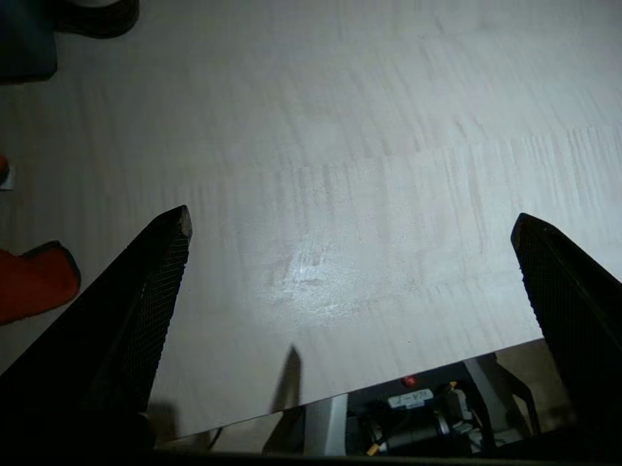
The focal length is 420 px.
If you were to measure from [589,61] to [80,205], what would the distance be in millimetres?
565

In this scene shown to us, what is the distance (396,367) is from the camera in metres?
0.358

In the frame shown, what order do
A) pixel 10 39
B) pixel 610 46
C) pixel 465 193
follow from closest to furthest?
1. pixel 10 39
2. pixel 465 193
3. pixel 610 46

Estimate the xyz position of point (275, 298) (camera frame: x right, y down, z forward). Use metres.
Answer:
(-0.030, 0.056, 0.355)

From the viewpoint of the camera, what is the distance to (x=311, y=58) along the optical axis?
1.378 feet

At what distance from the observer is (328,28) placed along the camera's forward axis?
0.433 meters

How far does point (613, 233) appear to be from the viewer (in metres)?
0.433

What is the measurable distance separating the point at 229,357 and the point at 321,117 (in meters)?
0.235

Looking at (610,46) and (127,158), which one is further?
(610,46)

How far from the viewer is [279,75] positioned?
1.340ft

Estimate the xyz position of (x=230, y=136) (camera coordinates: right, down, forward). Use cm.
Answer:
(-7.3, -8.8, 38.3)

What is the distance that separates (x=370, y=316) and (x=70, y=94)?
326 millimetres

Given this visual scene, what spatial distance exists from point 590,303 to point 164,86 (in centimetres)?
38.5

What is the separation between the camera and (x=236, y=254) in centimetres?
35.8

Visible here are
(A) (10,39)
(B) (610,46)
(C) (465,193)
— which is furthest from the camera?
(B) (610,46)

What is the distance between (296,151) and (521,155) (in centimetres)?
23.8

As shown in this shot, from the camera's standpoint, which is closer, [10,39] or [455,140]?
[10,39]

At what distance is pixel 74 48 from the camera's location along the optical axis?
0.378m

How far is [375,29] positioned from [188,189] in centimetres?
26.1

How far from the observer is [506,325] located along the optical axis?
0.386 meters

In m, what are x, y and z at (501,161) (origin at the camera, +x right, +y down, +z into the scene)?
(0.196, -0.073, 0.429)

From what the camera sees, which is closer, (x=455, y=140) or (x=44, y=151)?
(x=44, y=151)

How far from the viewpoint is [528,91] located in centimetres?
45.9
